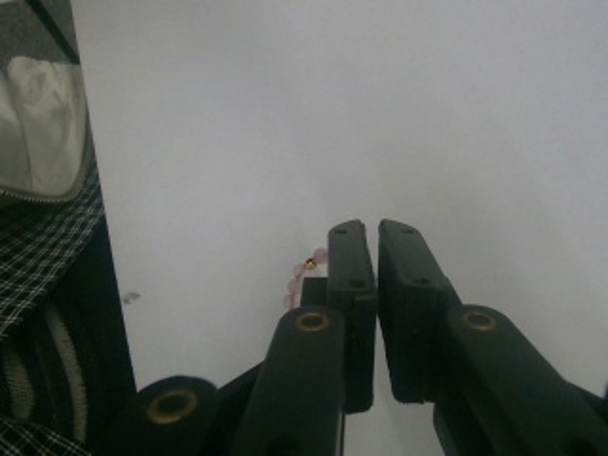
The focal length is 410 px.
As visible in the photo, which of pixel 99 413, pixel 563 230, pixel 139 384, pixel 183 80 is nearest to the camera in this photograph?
pixel 139 384

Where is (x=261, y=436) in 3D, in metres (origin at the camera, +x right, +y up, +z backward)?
(-0.005, -0.023, -0.047)

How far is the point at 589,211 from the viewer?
144mm

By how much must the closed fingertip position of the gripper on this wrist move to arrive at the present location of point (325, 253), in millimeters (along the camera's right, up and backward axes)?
(-7, -2, -28)

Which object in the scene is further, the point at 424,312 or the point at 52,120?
the point at 52,120

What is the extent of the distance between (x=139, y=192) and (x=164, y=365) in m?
0.060

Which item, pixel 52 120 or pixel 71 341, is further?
pixel 52 120

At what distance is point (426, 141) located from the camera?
6.04 inches

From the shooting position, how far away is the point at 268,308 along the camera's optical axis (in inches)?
5.31

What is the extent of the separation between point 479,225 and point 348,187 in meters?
0.048

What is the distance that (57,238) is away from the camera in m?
0.194

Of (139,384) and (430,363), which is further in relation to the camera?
(139,384)

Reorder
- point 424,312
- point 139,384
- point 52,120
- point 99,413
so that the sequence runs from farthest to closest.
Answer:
point 52,120, point 99,413, point 139,384, point 424,312

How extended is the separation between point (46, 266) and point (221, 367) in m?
0.102

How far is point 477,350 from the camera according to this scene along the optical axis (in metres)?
0.059

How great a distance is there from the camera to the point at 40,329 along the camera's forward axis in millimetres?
182

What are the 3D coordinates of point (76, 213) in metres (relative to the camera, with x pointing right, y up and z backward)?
(-0.110, 0.007, -0.207)

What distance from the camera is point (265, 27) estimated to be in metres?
0.170

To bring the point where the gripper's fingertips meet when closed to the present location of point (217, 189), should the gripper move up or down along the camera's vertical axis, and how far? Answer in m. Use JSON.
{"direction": "up", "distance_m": 0.020}

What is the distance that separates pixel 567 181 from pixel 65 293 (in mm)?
220

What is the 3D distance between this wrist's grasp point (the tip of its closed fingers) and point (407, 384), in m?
0.044

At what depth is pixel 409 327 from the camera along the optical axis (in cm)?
7.2

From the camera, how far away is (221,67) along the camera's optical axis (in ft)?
0.539

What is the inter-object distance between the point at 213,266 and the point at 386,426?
73mm

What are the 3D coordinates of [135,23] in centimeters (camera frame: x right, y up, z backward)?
(-6.8, 8.3, -17.1)

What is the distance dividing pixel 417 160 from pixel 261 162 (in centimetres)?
5.7

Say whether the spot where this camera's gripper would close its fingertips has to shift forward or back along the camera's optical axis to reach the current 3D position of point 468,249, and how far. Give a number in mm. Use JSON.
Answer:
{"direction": "forward", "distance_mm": 29}
